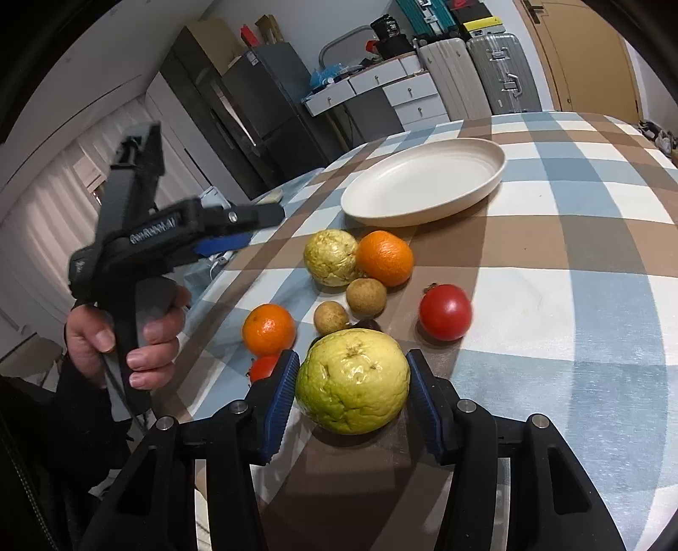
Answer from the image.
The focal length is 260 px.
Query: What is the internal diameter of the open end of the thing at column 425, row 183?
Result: Roughly 19.3 cm.
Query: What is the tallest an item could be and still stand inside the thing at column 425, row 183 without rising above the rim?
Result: Roughly 2.4 cm.
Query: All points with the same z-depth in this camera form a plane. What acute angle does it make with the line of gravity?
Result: Roughly 33°.
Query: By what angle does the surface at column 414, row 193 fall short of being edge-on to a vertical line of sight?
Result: Roughly 89°.
